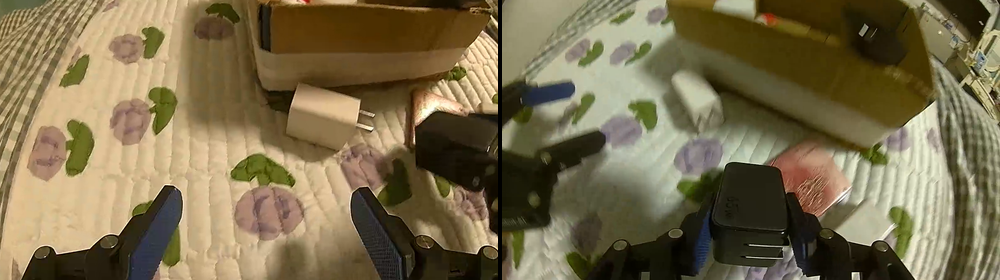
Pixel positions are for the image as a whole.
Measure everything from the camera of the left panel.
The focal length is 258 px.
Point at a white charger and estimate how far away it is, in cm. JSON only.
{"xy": [323, 119], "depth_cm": 18.2}
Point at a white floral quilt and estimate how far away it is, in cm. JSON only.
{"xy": [199, 153], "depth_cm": 19.2}
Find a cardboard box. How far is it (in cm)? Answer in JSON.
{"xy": [362, 36], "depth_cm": 16.5}
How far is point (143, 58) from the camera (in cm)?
24.3
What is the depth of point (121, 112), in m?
0.203
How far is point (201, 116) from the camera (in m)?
0.213
